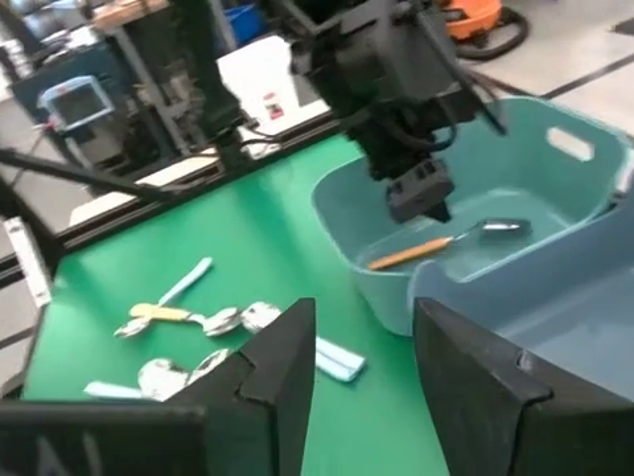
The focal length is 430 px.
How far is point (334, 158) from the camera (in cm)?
73.0
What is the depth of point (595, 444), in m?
0.045
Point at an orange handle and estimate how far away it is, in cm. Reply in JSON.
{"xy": [435, 245], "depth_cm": 49.9}
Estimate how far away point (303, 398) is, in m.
0.083
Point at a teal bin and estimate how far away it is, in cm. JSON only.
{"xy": [535, 176], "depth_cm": 49.9}
